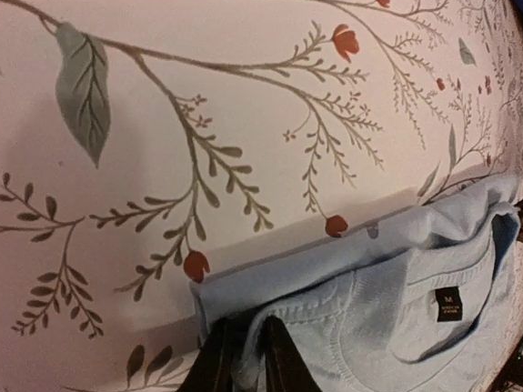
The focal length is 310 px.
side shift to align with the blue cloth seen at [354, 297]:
4 cm to the right
